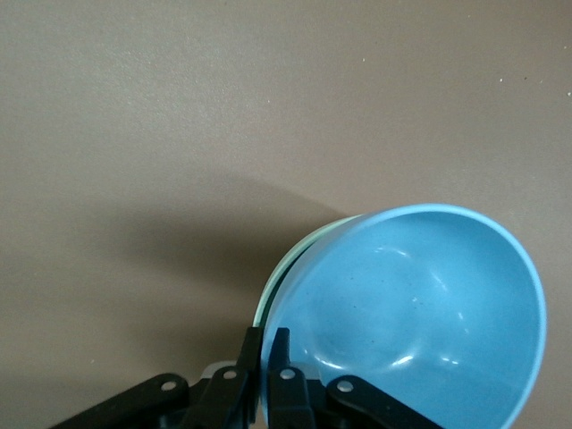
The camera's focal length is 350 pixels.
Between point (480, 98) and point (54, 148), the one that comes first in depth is point (54, 148).
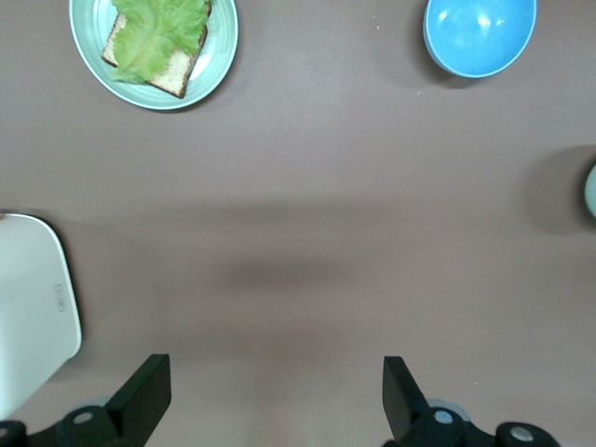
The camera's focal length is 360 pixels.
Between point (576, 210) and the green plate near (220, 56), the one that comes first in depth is the green plate near (220, 56).
